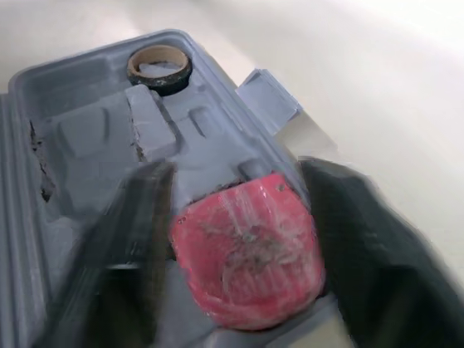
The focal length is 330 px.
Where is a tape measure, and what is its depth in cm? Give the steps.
Location: (243, 253)
Endpoints: (223, 189), (280, 322)
Apparent size = sqrt((280 - 223)^2 + (322 - 189)^2) = 145 px
Real size: about 5.5 cm
Depth = focal length * real size / apparent size = 330 * 5.5 / 145 = 12.5 cm
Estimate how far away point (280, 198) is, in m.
0.140
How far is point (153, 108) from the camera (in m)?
0.186
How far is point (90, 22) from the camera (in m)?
0.268
